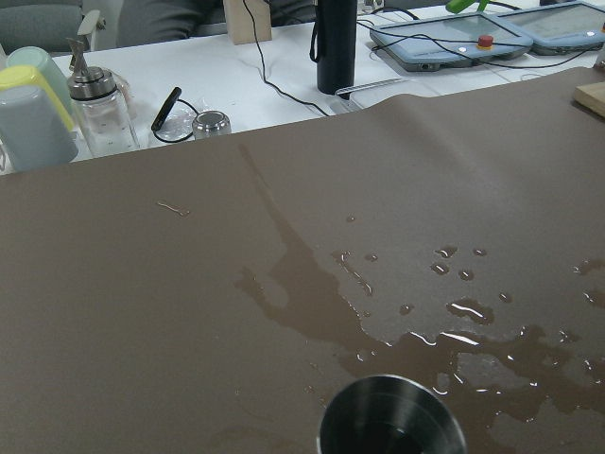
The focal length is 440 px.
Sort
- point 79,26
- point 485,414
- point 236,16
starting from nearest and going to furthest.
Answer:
1. point 485,414
2. point 236,16
3. point 79,26

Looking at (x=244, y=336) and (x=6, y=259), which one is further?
(x=6, y=259)

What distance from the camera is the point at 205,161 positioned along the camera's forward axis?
477 mm

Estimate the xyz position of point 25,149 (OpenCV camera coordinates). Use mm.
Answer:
(-314, -90, 497)

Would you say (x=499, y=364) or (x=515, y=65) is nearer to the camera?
(x=499, y=364)

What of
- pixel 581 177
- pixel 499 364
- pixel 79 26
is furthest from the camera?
pixel 79 26

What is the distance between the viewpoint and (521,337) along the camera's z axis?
0.30 metres

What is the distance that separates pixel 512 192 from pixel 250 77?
631 millimetres

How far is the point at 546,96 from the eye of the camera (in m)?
0.57

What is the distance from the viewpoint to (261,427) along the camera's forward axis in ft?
0.85

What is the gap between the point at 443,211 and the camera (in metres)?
0.40

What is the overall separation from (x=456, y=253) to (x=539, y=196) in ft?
0.40

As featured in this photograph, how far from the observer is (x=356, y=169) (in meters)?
0.46

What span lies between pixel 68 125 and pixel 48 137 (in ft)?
0.25

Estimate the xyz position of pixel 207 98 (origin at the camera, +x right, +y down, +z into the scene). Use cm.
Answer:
(-18.0, -24.6, 82.9)

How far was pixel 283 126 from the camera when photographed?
1.743ft

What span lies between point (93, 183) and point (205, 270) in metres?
0.18

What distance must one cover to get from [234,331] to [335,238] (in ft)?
0.40

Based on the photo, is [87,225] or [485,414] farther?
[87,225]

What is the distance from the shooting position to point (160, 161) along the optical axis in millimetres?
480

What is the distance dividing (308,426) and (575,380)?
0.560 ft

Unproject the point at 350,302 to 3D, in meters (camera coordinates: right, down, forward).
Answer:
(0.035, 0.054, 0.329)

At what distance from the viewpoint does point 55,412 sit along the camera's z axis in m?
0.27
